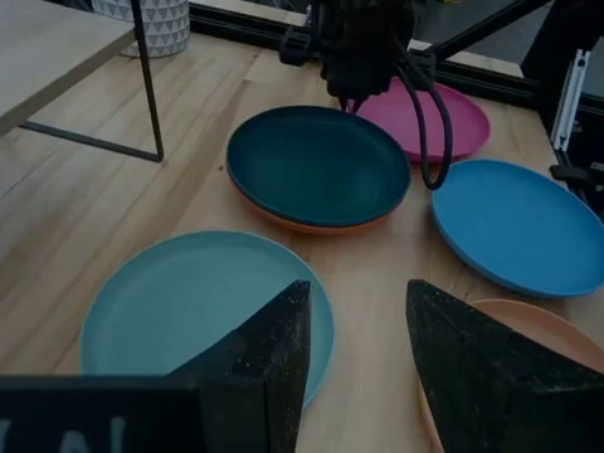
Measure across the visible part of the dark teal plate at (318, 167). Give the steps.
True size ≈ 20.2 cm
Edges: (228, 157), (410, 175)
Size in pixels = √((410 - 228)² + (175 - 157)²) = 183 px
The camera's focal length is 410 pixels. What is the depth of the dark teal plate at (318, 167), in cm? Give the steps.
Depth = focal length × true size / size in pixels = 410 × 20.2 / 183 = 45.3 cm
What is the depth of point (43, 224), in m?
0.373
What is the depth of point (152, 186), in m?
0.429
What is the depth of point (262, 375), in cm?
6.0
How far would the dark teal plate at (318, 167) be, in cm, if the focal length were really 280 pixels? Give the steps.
Depth = focal length × true size / size in pixels = 280 × 20.2 / 183 = 30.9 cm
